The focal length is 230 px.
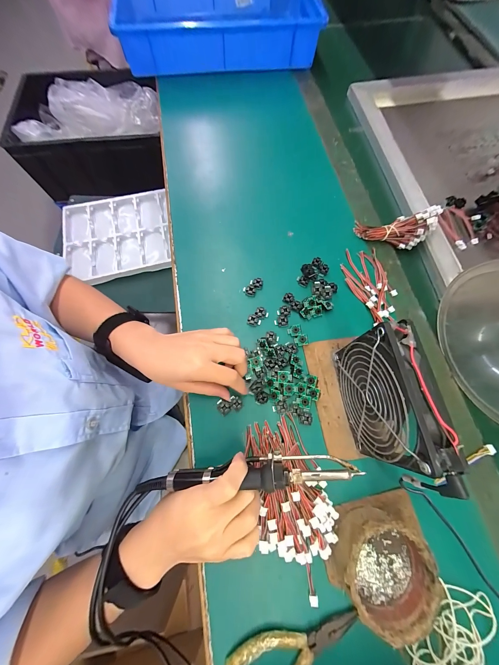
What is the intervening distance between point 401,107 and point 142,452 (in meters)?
0.873

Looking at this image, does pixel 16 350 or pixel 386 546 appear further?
pixel 386 546

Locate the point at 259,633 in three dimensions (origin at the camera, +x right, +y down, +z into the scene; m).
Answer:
(0.009, 0.283, 0.219)

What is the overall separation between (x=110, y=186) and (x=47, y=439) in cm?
94.4

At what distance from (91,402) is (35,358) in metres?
0.064

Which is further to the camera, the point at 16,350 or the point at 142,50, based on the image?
the point at 142,50

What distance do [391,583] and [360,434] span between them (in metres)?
0.142

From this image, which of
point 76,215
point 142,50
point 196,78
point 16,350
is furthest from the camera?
point 76,215

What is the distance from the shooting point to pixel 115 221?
0.720 metres

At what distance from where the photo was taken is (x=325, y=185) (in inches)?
19.38

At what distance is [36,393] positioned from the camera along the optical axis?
0.196m

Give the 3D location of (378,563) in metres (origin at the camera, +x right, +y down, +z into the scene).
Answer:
(0.131, 0.234, 0.236)

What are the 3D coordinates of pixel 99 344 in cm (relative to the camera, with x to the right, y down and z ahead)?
(-17.9, 1.4, 27.7)

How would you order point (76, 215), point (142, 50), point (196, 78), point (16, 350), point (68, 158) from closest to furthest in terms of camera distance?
1. point (16, 350)
2. point (142, 50)
3. point (196, 78)
4. point (76, 215)
5. point (68, 158)

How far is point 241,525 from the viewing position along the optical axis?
0.207 metres

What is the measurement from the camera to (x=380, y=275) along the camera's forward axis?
350 mm

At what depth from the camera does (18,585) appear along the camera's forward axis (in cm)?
17.9

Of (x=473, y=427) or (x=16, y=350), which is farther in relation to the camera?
(x=473, y=427)

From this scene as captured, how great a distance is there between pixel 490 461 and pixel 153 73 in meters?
0.885

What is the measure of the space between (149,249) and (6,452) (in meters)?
0.619

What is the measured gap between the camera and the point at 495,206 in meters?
0.400

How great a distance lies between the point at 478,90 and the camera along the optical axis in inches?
20.71

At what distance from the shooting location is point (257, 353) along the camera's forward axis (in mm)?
303
